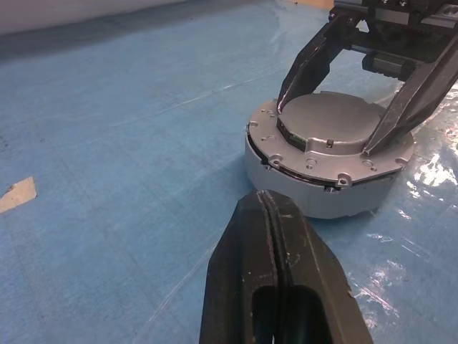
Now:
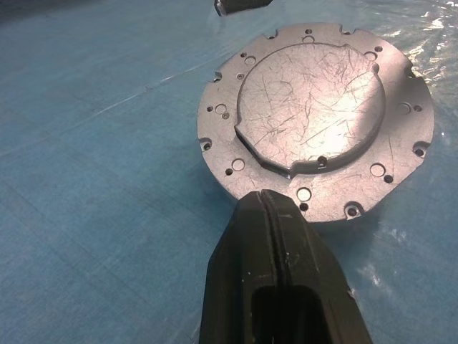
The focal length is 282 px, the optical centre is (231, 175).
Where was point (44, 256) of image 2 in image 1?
[137, 185]
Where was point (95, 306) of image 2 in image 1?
[164, 214]
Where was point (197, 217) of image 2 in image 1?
[234, 177]
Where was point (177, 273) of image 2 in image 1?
[216, 205]
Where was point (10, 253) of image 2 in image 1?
[117, 180]
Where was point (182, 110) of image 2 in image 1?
[236, 109]
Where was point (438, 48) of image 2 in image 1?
out of view
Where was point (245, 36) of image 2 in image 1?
hidden
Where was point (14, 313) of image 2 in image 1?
[119, 210]
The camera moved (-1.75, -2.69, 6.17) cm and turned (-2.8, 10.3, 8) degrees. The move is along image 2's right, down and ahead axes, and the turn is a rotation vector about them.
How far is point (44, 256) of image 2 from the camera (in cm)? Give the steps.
Same point in image 1: (137, 185)
Lens distortion: small
With the camera's turn undone = (137, 185) rotated by (2.8, -10.3, -8) degrees = (78, 189)
Shift in y = 189 - 256 = -67 px
Pixels from centre = 189 - 175 = 14 px
Depth = (focal length · move down - pixels from centre · move ahead) / shift = (282 · (-2.69) - 14 · 6.17) / (-67) = (-758.58 - 86.38) / (-67) = -844.96 / (-67) = 12.6 cm
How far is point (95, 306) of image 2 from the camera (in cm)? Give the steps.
Same point in image 1: (164, 214)
Lens distortion: small
With the camera's turn undone = (164, 214) rotated by (2.8, -10.3, -8) degrees = (114, 215)
Shift in y = 215 - 306 = -91 px
Pixels from centre = 215 - 175 = 40 px
Depth = (focal length · move down - pixels from centre · move ahead) / shift = (282 · (-2.69) - 40 · 6.17) / (-91) = (-758.58 - 246.8) / (-91) = -1005.38 / (-91) = 11.0 cm
